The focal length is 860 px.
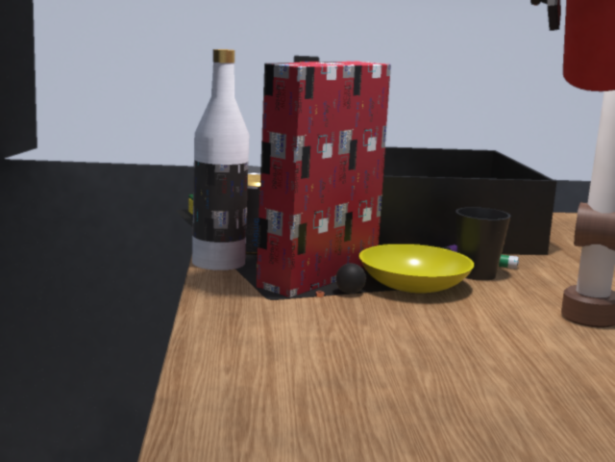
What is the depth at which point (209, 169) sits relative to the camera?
1.178 metres

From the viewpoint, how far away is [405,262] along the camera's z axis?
4.073 ft

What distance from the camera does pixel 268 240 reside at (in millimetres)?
1117

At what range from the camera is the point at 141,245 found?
3.907m

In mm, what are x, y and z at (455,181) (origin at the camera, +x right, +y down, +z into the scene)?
(228, -76, 1327)

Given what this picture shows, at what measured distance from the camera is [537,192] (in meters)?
1.347

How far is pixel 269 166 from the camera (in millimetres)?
1096

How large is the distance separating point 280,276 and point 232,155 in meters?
0.185

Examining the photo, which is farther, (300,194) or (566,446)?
(300,194)

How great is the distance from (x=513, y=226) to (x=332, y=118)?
409mm

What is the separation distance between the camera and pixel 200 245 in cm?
121.1

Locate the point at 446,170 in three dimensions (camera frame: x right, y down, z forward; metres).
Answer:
(0.262, -0.113, 1.627)

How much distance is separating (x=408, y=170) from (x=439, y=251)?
15.99 inches

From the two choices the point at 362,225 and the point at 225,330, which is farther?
the point at 362,225

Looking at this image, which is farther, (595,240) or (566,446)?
(595,240)

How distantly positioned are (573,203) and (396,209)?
4.247 meters

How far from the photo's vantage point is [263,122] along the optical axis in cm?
109.0
